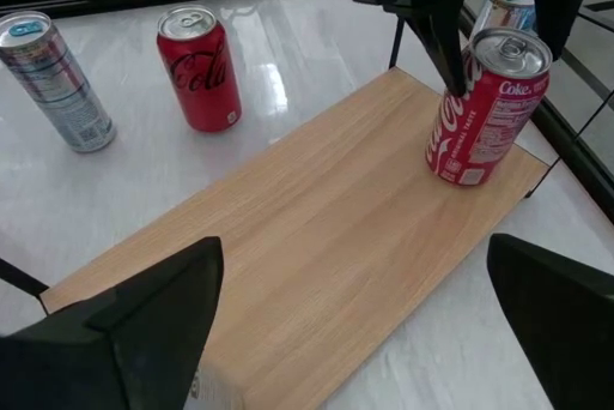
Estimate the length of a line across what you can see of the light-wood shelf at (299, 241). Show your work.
Physical size: about 19.9 cm
Opposite edges: (248, 161), (371, 353)
Size in the image = sqrt((371 - 248)^2 + (353 - 161)^2) = 228 px
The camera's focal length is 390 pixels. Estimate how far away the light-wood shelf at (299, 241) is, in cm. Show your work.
Depth = focal length * physical size / size in the image = 390 * 19.9 / 228 = 34.0 cm
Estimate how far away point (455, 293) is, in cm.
34.4
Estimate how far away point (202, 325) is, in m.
0.091
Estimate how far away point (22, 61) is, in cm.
33.7
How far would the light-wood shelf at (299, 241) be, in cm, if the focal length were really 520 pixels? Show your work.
Depth = focal length * physical size / size in the image = 520 * 19.9 / 228 = 45.4 cm
